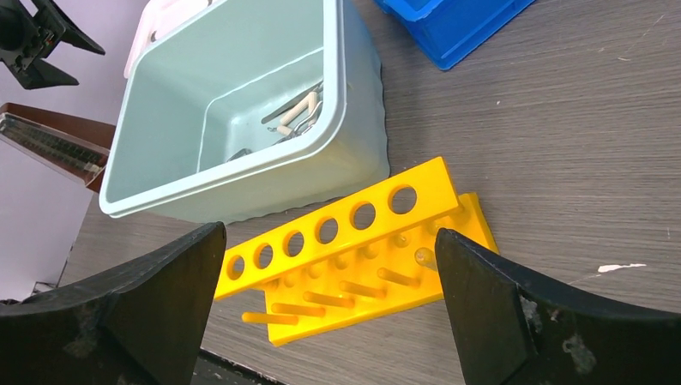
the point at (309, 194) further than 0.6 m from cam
No

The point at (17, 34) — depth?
0.49 m

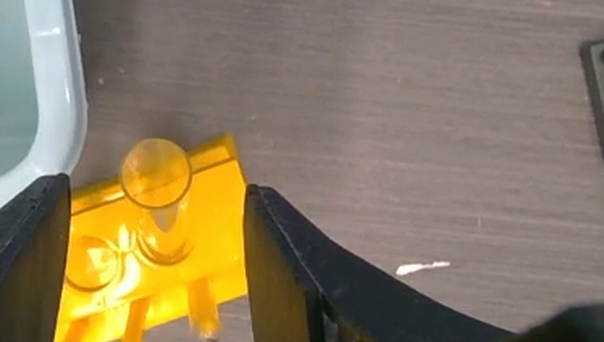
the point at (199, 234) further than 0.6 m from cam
No

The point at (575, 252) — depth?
0.39 m

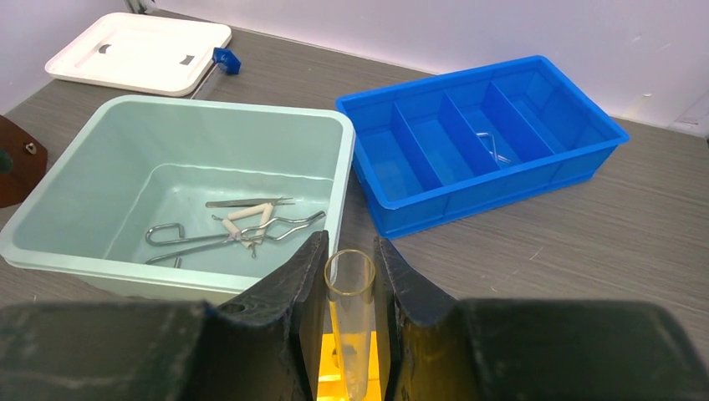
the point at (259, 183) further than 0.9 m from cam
No

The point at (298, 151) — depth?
0.44 m

